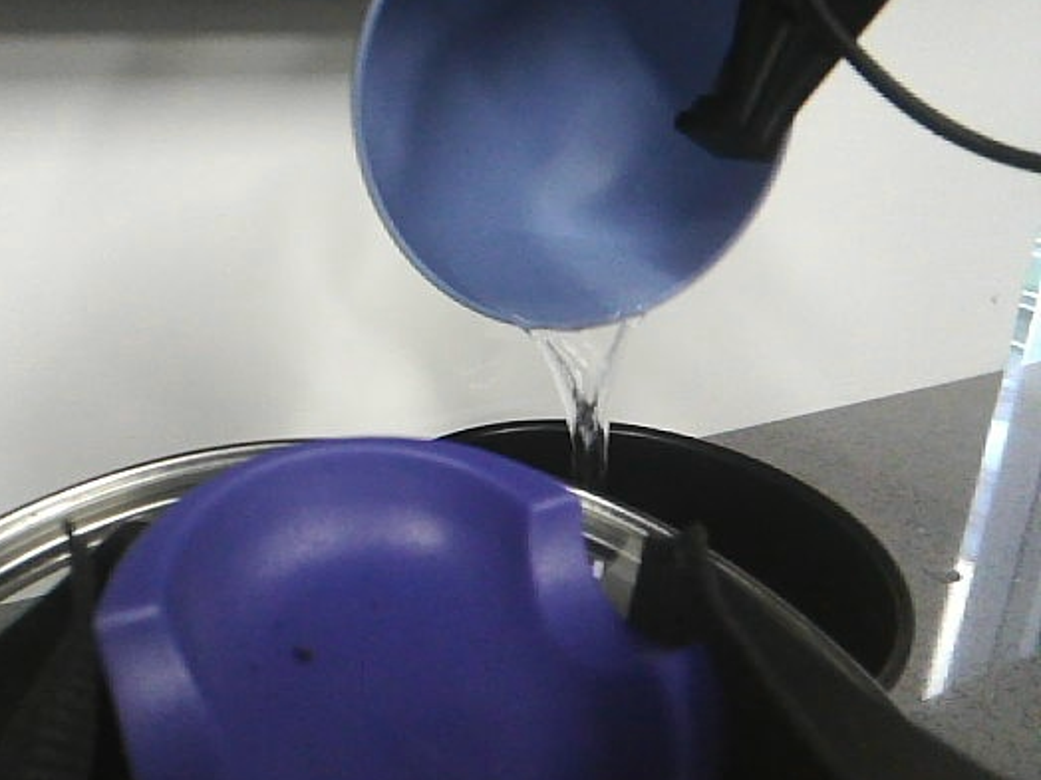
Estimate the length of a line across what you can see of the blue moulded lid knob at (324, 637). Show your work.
Actual size ≈ 4.9 cm
Edge pixels: (98, 637), (636, 637)
Apparent size = 636 − 98 = 538 px
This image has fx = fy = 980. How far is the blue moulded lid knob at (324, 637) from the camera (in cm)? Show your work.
Distance = focal length × actual size / apparent size = 980 × 4.9 / 538 = 8.9 cm
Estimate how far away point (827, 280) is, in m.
0.671
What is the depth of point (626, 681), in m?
0.090
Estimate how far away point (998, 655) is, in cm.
47.0
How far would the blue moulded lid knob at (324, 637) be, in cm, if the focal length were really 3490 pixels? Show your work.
Distance = focal length × actual size / apparent size = 3490 × 4.9 / 538 = 31.8 cm
